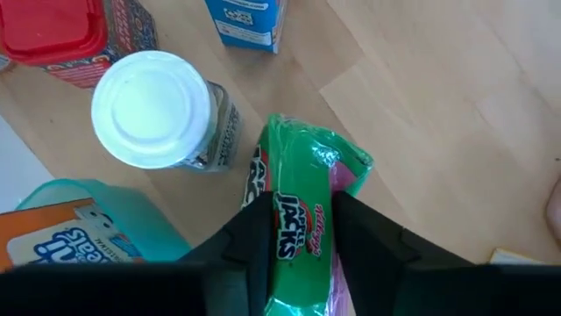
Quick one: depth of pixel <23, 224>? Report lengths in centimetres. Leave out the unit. 12.0
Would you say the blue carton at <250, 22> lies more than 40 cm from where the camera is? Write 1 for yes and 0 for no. 0
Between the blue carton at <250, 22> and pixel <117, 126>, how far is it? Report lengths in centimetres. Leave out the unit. 10.3
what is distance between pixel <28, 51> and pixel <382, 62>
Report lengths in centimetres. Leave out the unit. 21.2
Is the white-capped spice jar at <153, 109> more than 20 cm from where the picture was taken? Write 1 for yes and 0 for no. 0
